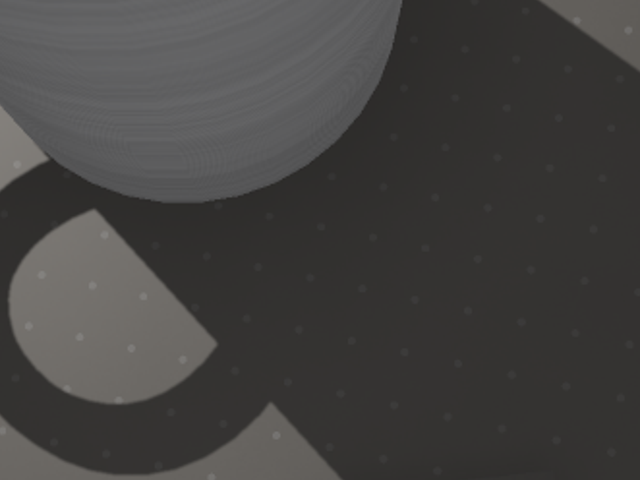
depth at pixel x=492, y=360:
7.1 in.
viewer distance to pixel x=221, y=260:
7.2 in.
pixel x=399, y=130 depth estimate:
7.5 in.
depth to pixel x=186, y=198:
7.2 in.
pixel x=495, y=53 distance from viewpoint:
7.6 in.
